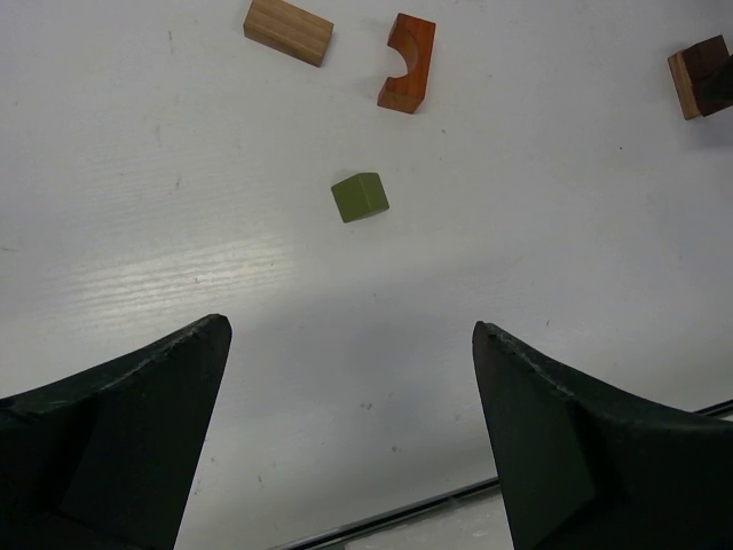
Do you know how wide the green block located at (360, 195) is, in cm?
around 3.7 centimetres
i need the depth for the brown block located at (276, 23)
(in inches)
around 12.6 inches
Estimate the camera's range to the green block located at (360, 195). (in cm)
around 32.7 centimetres
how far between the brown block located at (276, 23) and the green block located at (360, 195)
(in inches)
around 5.4 inches
